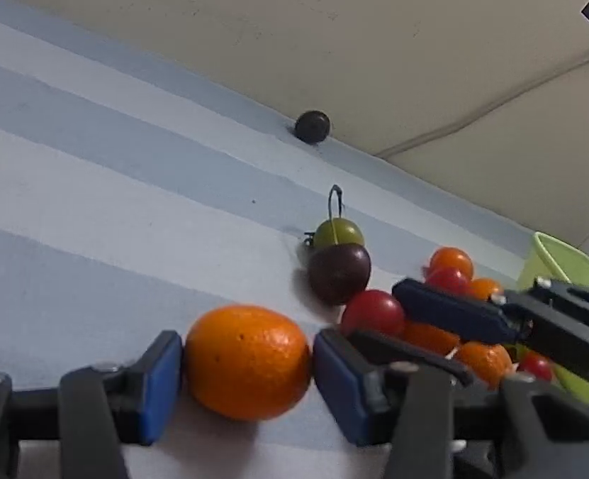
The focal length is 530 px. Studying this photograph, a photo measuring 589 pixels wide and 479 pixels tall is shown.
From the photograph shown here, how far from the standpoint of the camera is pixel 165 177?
253mm

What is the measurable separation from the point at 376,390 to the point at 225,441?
3.05 inches

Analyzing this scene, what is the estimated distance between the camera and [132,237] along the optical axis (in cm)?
20.8

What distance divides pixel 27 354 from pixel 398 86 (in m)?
0.421

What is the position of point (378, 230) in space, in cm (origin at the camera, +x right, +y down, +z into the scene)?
(5.6, -0.5, 35.1)

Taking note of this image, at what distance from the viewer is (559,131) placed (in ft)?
1.879

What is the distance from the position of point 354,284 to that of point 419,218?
189mm

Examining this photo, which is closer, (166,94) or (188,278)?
(188,278)

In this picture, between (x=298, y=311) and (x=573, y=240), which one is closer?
(x=298, y=311)

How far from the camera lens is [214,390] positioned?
0.138 m

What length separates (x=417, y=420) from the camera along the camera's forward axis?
82mm

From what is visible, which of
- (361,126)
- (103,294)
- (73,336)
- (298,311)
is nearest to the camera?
(73,336)

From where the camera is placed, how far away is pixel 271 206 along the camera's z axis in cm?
29.2

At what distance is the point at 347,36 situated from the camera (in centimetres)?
43.1

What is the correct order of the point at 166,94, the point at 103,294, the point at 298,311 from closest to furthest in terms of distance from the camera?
1. the point at 103,294
2. the point at 298,311
3. the point at 166,94

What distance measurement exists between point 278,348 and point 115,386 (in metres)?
0.049

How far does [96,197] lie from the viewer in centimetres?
21.1

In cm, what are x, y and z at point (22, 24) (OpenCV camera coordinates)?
(-17.3, -13.8, 28.6)

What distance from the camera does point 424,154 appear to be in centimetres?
54.3

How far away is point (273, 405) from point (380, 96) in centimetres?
39.5

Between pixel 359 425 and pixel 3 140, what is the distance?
188 mm

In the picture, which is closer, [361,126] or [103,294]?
[103,294]

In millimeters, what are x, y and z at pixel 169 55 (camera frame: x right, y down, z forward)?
(-100, -149, 402)
